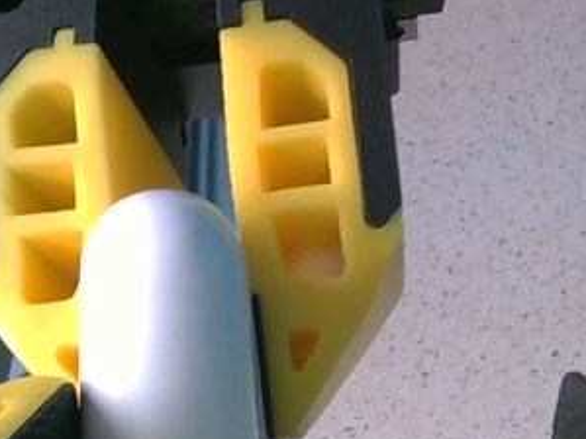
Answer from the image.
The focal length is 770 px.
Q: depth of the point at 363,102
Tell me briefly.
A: Approximately 11.4 centimeters.
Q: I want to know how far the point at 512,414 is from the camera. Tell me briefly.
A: 42.8 centimeters, roughly.
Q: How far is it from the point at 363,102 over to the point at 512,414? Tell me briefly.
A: Approximately 35.4 centimeters.
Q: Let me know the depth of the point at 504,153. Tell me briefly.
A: That's 52.1 centimeters.
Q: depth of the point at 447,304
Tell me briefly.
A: Maybe 47.6 centimeters.
